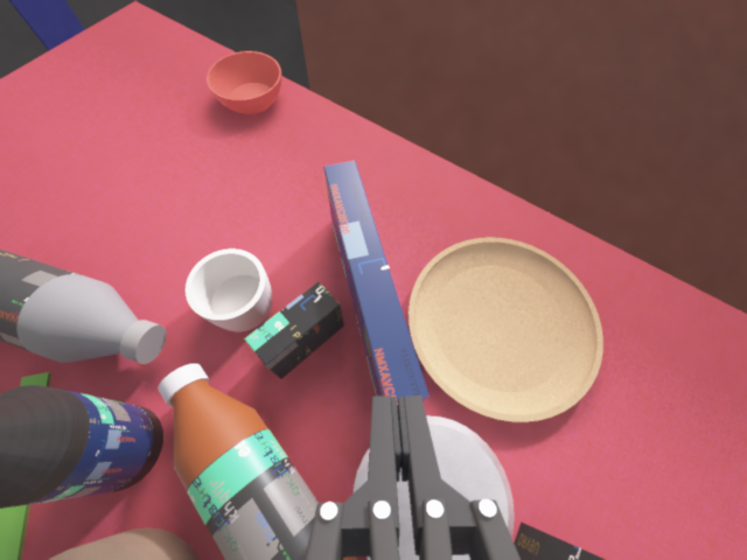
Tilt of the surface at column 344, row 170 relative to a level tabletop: 0°
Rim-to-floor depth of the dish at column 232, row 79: 0.029 meters
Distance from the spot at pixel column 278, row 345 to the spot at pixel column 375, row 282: 0.081 meters
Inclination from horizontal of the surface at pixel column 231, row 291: 0°
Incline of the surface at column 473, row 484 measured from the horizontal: 0°
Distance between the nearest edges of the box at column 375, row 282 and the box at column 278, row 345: 0.012 meters
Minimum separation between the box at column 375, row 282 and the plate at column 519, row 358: 0.012 meters
